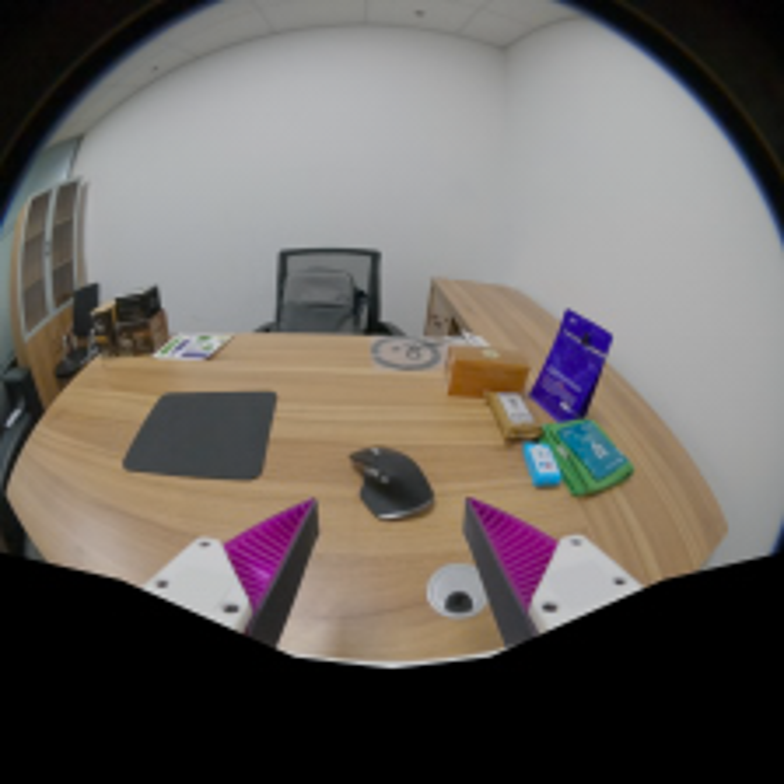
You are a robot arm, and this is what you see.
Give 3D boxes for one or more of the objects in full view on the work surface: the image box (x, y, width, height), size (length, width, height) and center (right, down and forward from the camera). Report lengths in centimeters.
black computer mouse: [350, 448, 84, 74], [10.1, 7.1, 4.0], [-0.3, 11.0, 36.6] cm

